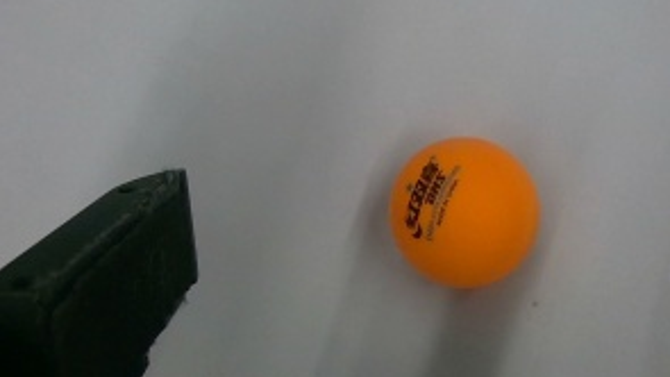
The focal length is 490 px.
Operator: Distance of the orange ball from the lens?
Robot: 12.2 centimeters
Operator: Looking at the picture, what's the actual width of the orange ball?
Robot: 3.9 centimeters
